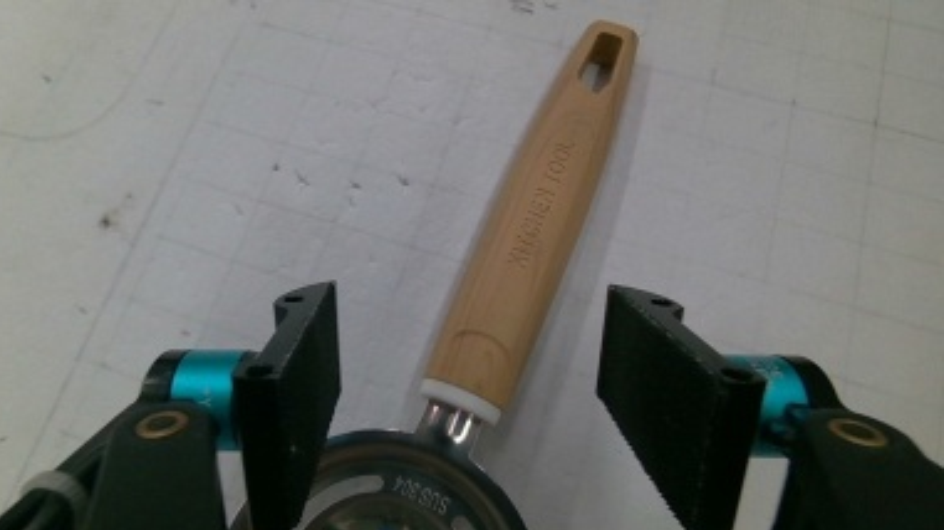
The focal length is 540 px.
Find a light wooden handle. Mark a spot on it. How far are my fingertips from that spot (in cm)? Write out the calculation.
Where the fingertips would meet: pixel (464, 333), depth ~ 11.4 cm
Light wooden handle: pixel (538, 224), depth ~ 13.4 cm
Forward = object depth - fingertip depth = 13.4 - 11.4 = 2.0 cm
Right of the fingertips ~ 2.0 cm
Down from the fingertips ~ -2.6 cm
Straight-line distance = sqrt(forward**2 + right**2 + down**2) = sqrt(2.0**2 + 2.0**2 + (-2.6)**2) = 3.8 cm
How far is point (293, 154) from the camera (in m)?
0.162
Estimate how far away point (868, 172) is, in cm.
15.6
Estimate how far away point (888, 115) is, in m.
0.161
